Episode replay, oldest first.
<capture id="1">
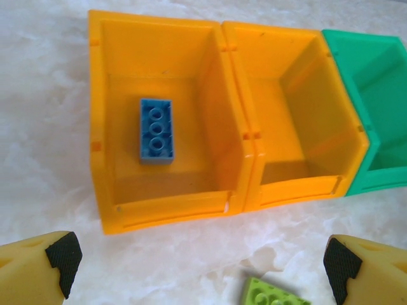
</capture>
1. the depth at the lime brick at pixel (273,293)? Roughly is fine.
~23 centimetres
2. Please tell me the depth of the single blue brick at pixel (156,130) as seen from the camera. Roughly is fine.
~25 centimetres
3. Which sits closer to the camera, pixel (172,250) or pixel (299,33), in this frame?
pixel (172,250)
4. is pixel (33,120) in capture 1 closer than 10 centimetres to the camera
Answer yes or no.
no
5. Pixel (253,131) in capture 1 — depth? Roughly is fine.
~21 centimetres
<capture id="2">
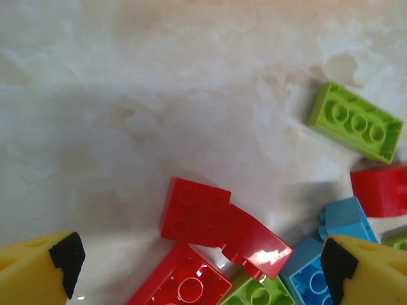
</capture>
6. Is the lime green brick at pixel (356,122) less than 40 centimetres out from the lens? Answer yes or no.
yes
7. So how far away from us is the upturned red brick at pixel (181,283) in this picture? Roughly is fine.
~13 centimetres
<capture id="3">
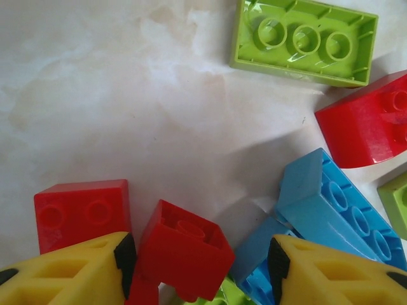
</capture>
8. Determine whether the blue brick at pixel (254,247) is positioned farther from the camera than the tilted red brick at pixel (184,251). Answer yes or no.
yes
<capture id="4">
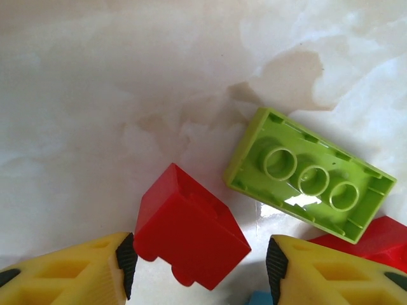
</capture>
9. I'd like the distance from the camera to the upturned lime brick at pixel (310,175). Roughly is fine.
~10 centimetres
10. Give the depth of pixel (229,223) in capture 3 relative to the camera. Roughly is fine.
~12 centimetres
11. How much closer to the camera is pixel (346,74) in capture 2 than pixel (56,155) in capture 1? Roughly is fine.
6 centimetres
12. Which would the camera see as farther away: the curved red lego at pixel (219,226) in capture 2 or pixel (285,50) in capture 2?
pixel (285,50) in capture 2
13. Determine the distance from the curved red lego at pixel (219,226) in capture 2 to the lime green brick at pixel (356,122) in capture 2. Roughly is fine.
~12 centimetres
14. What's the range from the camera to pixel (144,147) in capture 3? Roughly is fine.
~11 centimetres
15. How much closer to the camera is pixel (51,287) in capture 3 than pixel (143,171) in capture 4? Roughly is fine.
4 centimetres
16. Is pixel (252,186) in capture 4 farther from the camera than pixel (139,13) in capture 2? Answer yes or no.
no
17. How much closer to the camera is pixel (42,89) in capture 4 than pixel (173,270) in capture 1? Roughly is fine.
14 centimetres
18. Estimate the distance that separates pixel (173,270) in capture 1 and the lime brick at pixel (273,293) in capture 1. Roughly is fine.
~10 centimetres
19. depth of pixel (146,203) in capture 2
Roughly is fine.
~14 centimetres
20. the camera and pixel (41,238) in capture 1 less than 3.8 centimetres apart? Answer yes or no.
no
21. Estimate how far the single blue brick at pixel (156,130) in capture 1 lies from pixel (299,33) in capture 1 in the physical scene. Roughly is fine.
~19 centimetres
